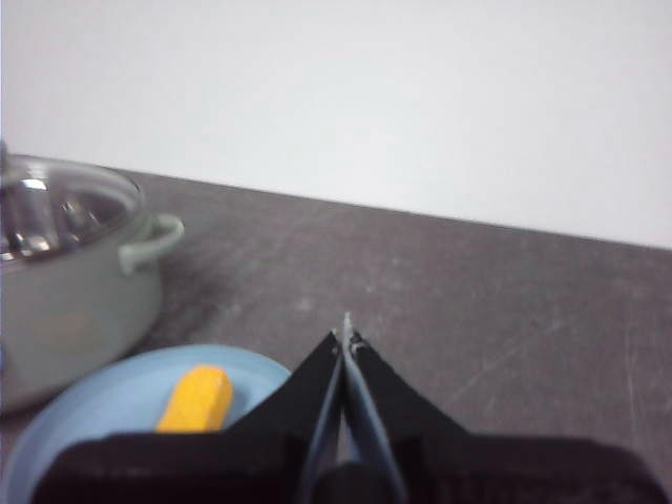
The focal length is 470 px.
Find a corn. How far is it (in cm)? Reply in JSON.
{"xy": [196, 399], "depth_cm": 34.1}
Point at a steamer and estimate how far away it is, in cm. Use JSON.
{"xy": [64, 285], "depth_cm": 33.7}
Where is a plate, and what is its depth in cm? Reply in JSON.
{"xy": [96, 411], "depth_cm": 36.3}
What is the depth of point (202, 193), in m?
0.831
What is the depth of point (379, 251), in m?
0.669
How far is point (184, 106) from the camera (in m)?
0.838
